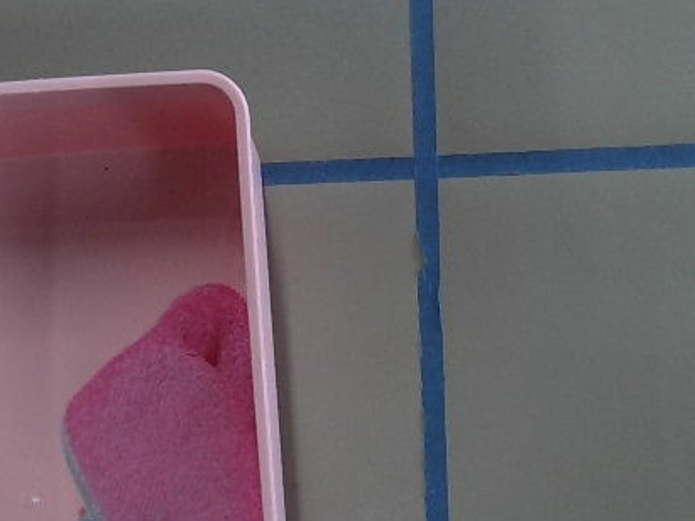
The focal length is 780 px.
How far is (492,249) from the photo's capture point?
1.141 ft

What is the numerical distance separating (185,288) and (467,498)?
0.16 metres

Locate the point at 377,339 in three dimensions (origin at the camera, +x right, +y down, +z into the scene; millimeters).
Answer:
(13, 35, 350)

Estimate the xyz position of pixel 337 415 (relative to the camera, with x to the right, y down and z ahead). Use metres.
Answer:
(-0.005, 0.069, 0.352)

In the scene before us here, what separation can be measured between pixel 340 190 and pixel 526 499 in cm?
15.9

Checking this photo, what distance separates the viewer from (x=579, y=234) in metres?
0.35

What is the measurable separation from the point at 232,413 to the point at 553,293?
14.9 cm

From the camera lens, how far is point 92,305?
0.35 meters

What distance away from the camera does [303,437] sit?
0.35 m

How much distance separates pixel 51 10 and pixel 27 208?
0.296 feet

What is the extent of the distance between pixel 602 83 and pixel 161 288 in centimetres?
21.3

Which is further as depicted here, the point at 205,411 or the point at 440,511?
the point at 440,511

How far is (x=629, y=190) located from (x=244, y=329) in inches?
7.00

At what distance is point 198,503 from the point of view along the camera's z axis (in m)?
0.29

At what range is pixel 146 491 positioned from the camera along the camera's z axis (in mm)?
286

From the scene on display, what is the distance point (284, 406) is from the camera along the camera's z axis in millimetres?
352

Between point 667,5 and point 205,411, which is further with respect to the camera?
point 667,5

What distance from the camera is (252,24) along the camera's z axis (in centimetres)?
34.4

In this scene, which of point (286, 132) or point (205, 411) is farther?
point (286, 132)

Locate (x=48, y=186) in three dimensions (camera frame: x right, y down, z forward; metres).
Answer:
(-0.134, -0.033, 0.344)

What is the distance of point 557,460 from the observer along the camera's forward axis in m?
0.35
